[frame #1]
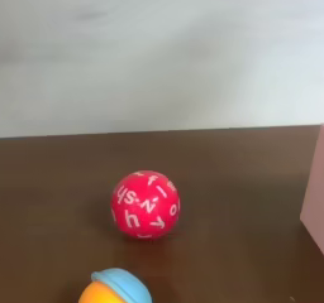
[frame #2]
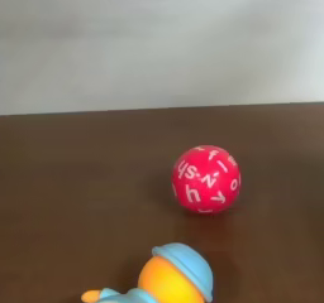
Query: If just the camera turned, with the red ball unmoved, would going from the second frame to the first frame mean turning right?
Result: Yes.
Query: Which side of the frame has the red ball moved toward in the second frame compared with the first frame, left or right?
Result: Right.
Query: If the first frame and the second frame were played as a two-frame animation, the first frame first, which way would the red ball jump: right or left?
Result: Right.
